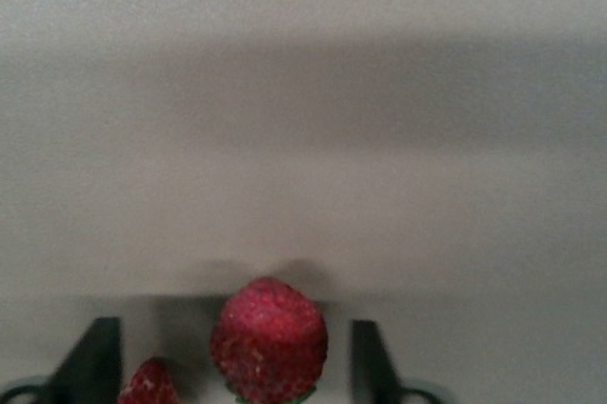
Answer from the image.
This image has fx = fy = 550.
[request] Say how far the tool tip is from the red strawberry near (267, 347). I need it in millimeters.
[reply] approx. 27 mm
